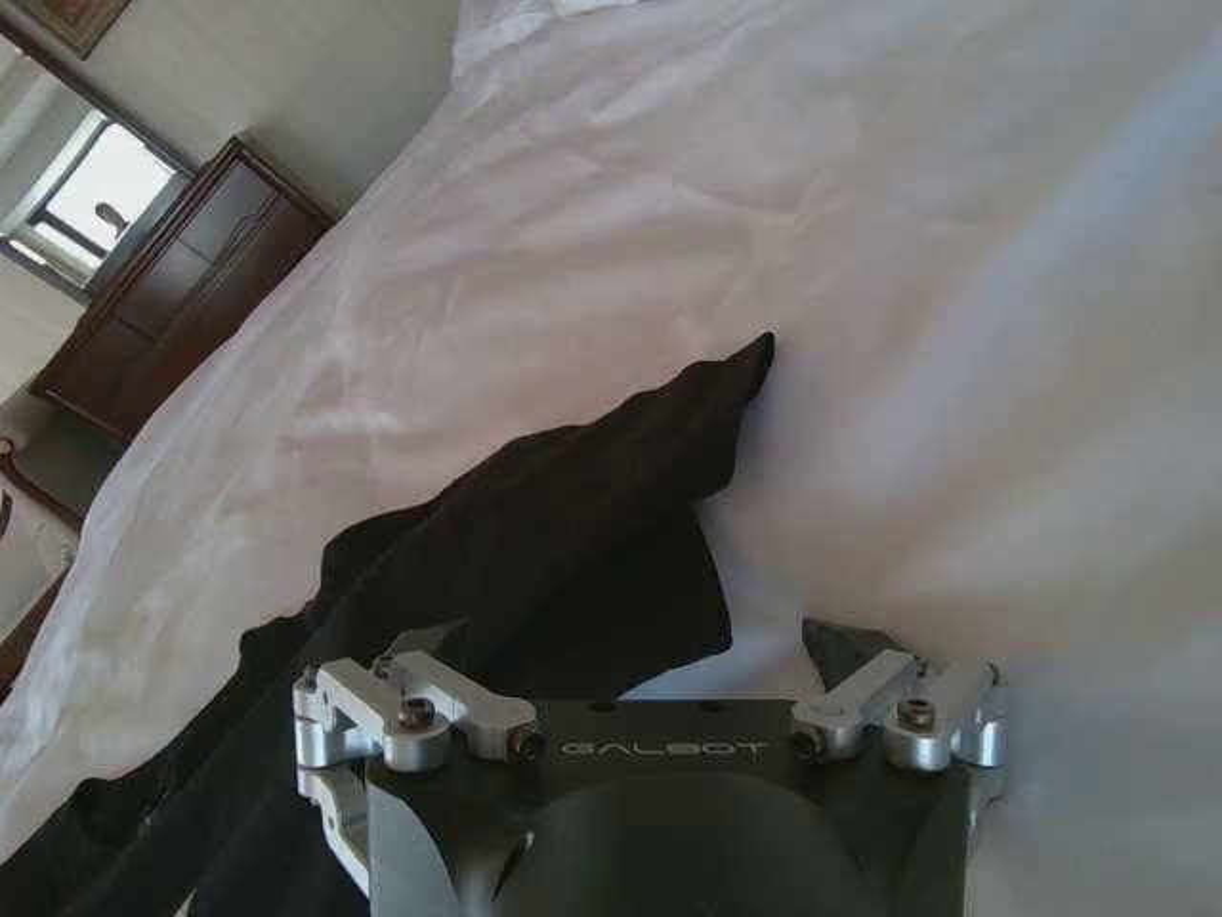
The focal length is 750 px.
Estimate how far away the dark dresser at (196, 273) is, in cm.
272.5
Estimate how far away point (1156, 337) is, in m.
0.156
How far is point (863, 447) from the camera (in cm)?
20.0
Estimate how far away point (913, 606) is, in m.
0.170
